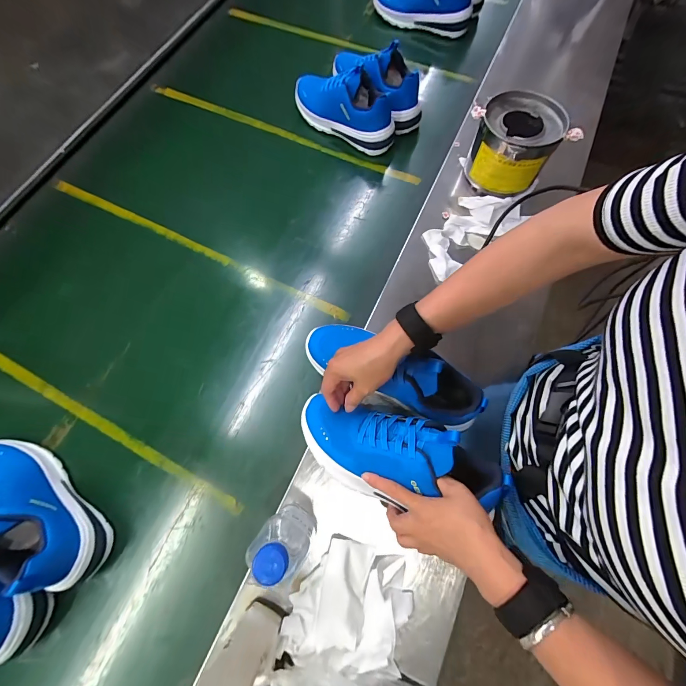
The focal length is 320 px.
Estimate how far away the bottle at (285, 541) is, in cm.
37.6
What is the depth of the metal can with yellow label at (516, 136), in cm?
61.0
